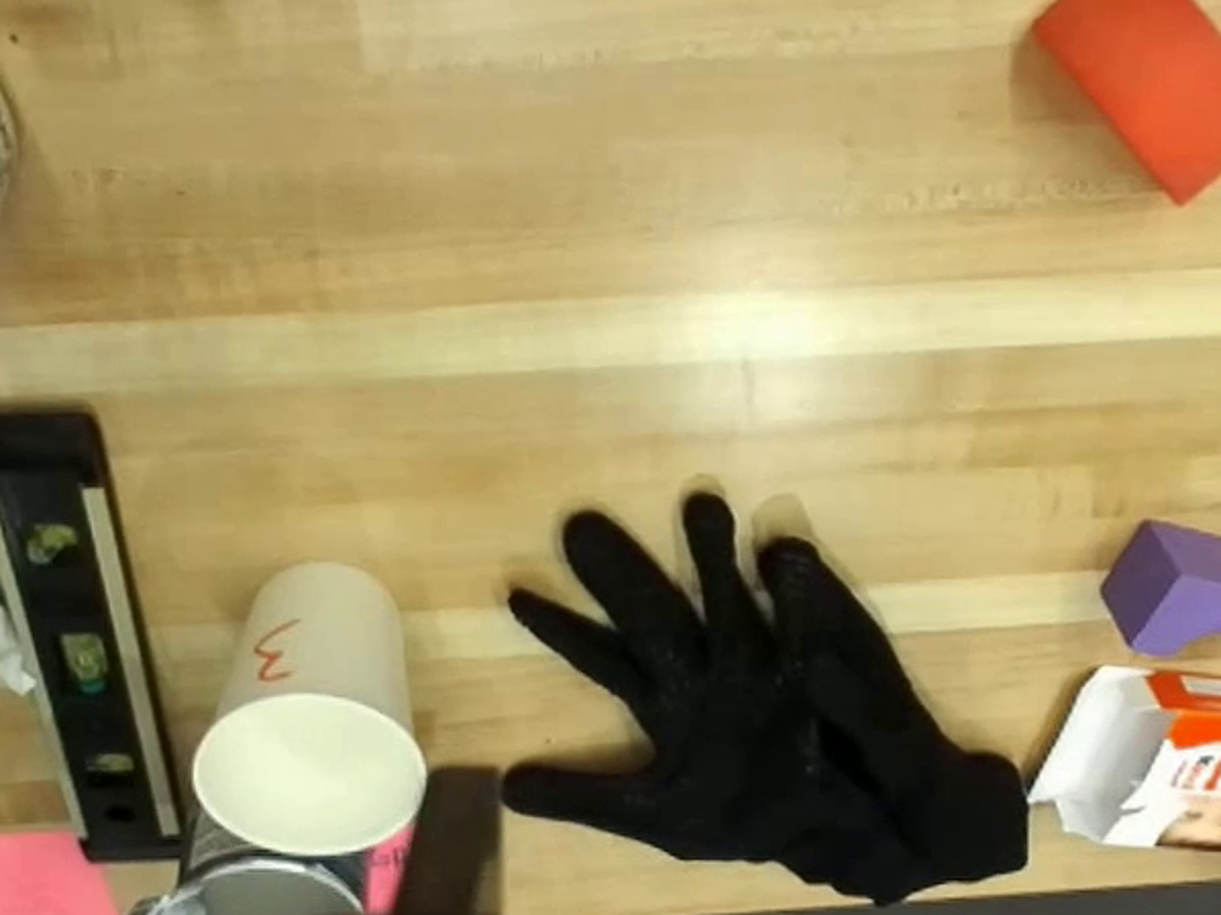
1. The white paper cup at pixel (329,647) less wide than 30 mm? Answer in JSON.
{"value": false}
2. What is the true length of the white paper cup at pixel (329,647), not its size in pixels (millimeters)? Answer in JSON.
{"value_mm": 107}
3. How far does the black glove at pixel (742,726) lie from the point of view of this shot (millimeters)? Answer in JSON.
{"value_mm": 594}
